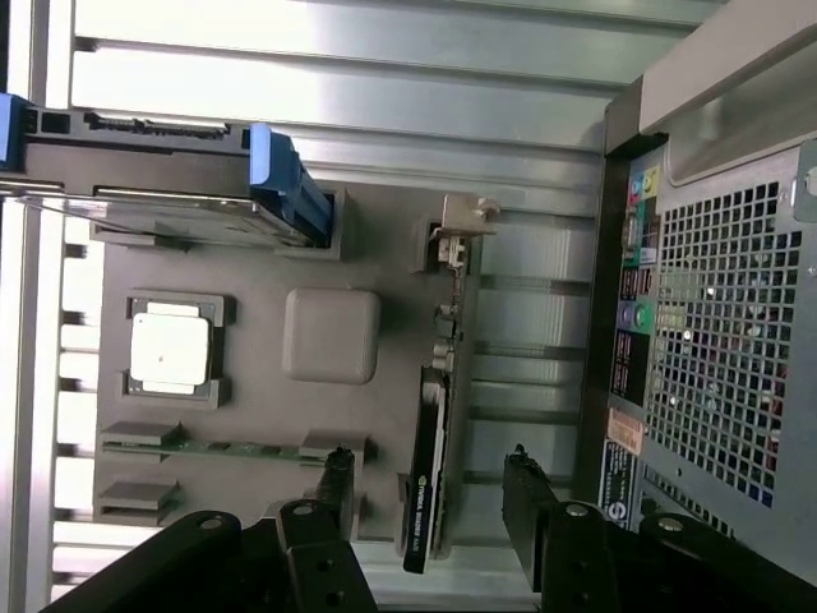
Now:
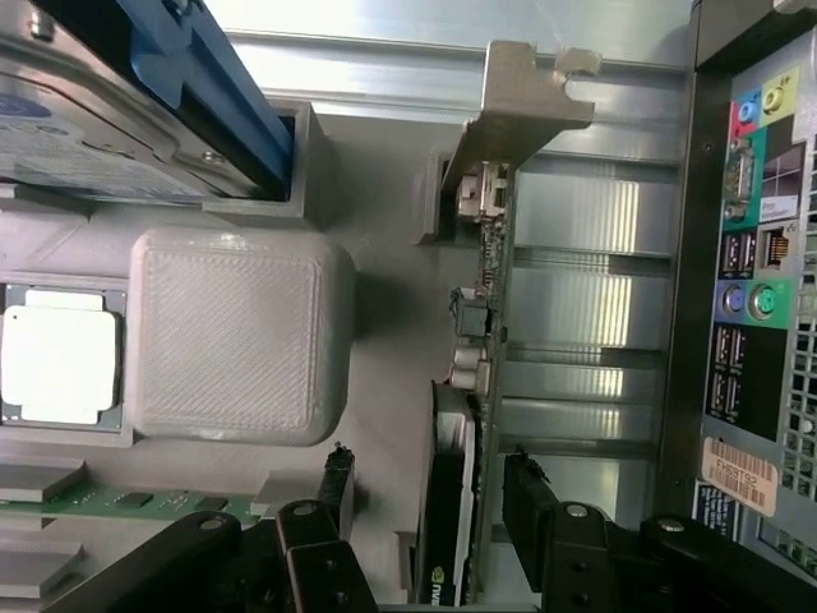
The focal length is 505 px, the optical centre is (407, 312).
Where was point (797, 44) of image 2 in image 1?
[660, 149]
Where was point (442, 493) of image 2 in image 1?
[425, 431]
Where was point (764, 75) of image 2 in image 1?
[645, 165]
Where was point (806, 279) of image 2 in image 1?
[659, 303]
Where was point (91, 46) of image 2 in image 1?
[270, 212]
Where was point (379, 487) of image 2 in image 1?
[385, 441]
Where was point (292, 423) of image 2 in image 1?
[356, 373]
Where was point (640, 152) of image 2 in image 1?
[572, 208]
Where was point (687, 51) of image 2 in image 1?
[601, 141]
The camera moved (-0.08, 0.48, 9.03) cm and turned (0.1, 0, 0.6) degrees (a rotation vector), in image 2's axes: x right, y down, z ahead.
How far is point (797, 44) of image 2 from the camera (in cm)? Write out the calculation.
Match in image 1: (660, 149)
Lens distortion: small
Corrected for the turn = (660, 149) rotated by (-0.1, 0, -0.6) degrees = (658, 147)
Parallax in x = 658 - 797 = -139 px
Pixels from centre = 658 - 407 = 251 px
Depth = (focal length × move right - pixels from centre × move ahead) / parallax = (505 × (-0.08) - 251 × 9.03) / (-139) = (-40.4 - 2266.53) / (-139) = -2306.93 / (-139) = 16.6 cm
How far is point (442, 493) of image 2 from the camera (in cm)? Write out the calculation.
Match in image 1: (425, 431)
Lens distortion: small
Corrected for the turn = (425, 431) rotated by (-0.1, 0, -0.6) degrees = (426, 432)
Parallax in y = 432 - 493 = -61 px
Pixels from centre = 432 - 312 = 120 px
Depth = (focal length × move down - pixels from centre × move ahead) / parallax = (505 × 0.48 - 120 × 9.03) / (-61) = (242.4 - 1083.6) / (-61) = -841.2 / (-61) = 13.8 cm
